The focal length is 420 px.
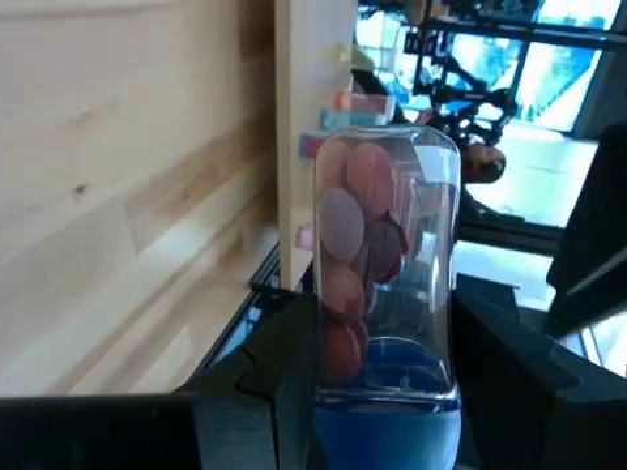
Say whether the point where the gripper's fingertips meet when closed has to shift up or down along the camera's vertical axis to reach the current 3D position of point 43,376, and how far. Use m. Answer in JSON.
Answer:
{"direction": "down", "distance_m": 0.049}

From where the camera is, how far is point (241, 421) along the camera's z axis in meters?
0.05

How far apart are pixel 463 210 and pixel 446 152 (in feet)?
1.68

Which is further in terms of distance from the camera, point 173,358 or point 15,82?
point 173,358

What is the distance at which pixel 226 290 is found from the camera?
39.7 centimetres

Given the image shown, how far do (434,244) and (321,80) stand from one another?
1.139 feet

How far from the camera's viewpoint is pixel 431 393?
87 millimetres

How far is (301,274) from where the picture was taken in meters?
0.46

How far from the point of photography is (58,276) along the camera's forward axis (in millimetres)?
210

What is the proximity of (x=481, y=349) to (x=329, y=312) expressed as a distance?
32 mm

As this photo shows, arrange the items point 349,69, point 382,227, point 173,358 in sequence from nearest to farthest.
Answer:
point 382,227
point 173,358
point 349,69

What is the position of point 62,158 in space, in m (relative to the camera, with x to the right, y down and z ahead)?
(-0.114, -0.035, 0.200)

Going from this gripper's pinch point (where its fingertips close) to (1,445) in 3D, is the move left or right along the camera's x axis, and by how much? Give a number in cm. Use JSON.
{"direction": "left", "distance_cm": 4.4}

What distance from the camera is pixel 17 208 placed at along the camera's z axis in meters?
0.18

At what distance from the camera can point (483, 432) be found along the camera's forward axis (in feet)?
0.25

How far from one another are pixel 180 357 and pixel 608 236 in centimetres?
30.1

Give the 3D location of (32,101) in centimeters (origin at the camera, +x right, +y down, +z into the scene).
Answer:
(-11.5, -5.5, 18.1)

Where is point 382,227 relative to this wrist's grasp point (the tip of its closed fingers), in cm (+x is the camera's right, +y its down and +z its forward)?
(-0.3, -2.2, -2.1)

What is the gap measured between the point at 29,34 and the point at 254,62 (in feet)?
0.68

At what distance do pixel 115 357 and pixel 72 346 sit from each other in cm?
3.9

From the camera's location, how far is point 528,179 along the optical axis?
312.5 centimetres

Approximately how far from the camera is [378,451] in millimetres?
86

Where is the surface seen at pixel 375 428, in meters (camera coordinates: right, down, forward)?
(0.013, 0.040, 0.086)

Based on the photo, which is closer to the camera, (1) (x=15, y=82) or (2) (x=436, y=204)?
(2) (x=436, y=204)

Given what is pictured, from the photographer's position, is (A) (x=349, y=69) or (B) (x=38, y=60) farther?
(A) (x=349, y=69)

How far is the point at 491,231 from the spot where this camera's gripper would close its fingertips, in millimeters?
510

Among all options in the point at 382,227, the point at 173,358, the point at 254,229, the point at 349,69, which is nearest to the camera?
the point at 382,227
